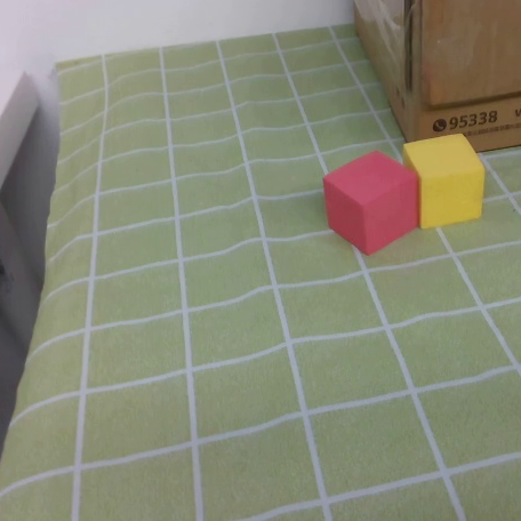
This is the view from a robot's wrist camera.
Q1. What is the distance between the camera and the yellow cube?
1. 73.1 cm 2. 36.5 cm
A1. 2

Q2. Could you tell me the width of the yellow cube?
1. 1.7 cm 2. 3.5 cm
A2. 2

